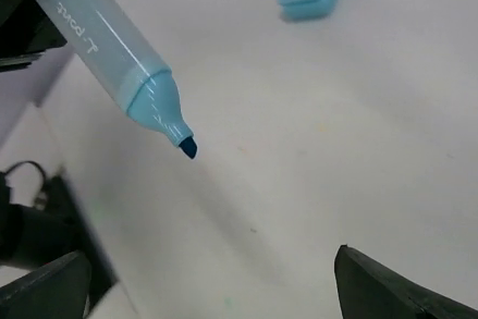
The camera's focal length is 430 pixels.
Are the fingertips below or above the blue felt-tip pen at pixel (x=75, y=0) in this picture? below
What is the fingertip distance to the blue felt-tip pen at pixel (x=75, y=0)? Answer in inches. 3.9 inches
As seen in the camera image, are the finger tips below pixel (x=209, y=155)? yes
